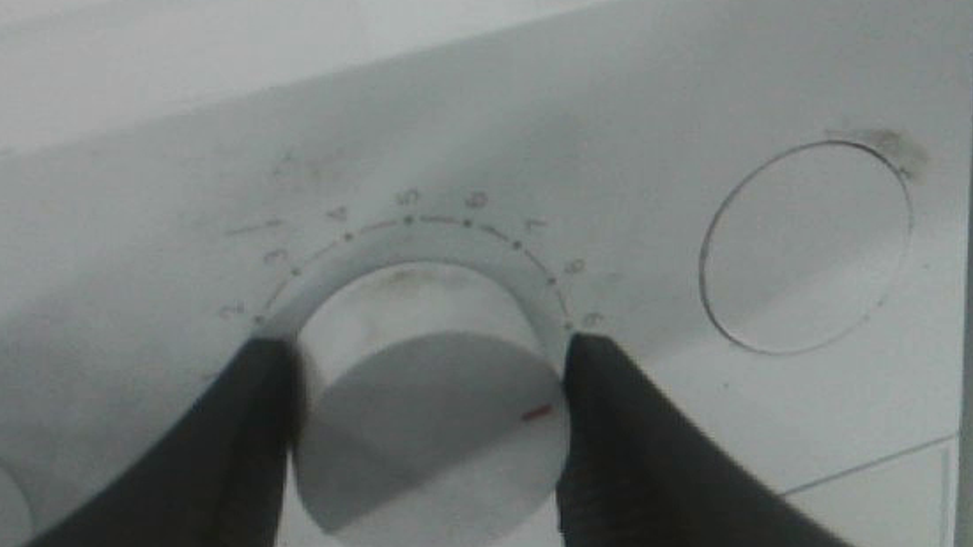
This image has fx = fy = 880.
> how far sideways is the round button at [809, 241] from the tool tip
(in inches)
2.4 inches right, approximately.
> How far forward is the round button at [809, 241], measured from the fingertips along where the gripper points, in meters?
Roughly 0.024 meters ahead of the tips.
